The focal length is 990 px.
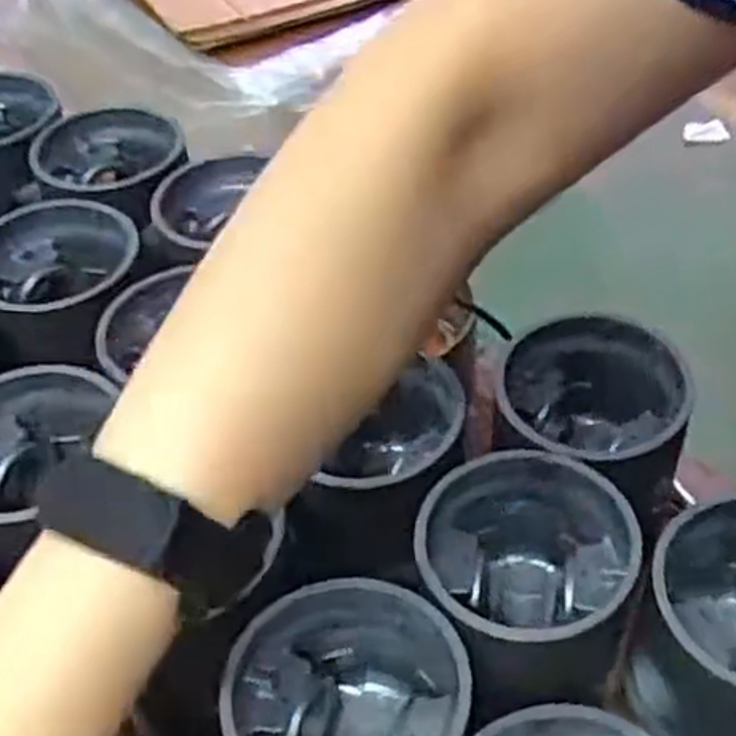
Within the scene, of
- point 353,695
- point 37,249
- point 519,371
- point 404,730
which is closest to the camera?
point 404,730

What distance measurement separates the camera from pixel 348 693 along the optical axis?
1.401 feet

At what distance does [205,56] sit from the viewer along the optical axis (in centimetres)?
226.1

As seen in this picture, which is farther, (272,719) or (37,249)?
(37,249)

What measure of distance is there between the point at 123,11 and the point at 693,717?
237.7cm

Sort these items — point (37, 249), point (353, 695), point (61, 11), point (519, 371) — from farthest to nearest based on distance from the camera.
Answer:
point (61, 11) > point (37, 249) > point (519, 371) > point (353, 695)

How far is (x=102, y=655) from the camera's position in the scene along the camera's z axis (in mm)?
256

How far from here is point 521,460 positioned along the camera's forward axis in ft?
1.379

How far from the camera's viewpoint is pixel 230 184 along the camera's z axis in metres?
0.605

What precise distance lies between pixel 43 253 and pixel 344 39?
72.59 inches

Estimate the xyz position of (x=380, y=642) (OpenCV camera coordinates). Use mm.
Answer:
(5, 114, 407)

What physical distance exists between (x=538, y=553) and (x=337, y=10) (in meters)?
2.044

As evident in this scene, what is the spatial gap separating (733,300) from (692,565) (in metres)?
0.276

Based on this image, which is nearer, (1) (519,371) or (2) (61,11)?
(1) (519,371)

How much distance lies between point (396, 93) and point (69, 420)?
0.294 metres

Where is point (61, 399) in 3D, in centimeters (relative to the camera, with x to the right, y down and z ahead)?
(-15.0, 1.6, 49.2)

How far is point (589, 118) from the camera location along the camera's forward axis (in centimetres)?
28.6

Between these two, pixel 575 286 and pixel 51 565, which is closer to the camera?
pixel 51 565

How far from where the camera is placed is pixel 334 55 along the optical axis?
89.05 inches

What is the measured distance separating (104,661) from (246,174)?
0.411 meters

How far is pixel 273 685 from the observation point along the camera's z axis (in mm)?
378

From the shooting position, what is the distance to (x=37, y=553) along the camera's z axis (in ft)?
0.906

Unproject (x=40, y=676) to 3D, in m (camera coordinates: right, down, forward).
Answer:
(-0.083, 0.079, 0.254)
